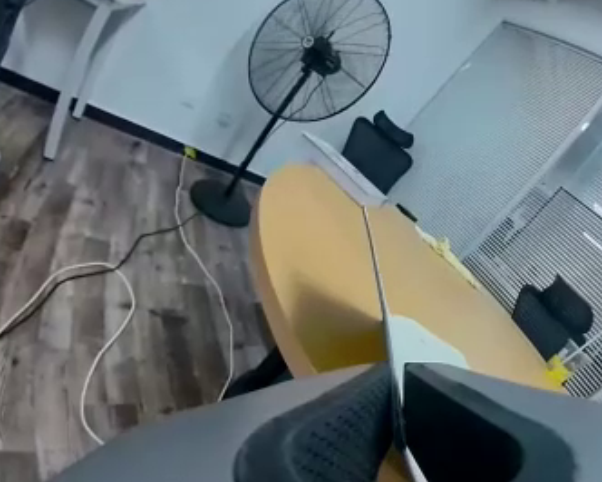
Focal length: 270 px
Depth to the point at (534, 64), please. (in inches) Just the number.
47.2

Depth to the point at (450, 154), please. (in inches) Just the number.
63.9

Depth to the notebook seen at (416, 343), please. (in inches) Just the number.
10.7

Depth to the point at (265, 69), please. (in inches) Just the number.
51.3

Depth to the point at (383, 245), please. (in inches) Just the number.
21.2

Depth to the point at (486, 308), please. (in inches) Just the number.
26.1

